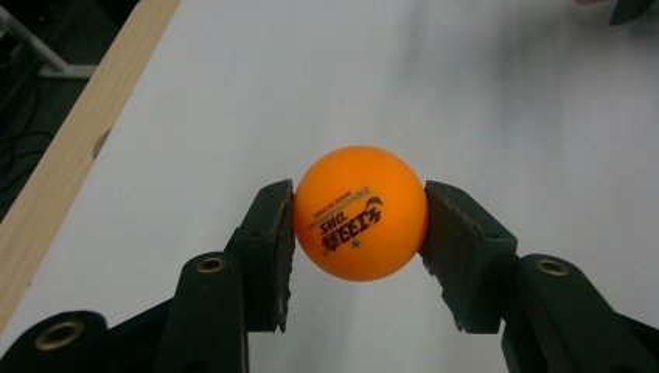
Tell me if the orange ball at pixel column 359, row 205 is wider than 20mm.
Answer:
Yes
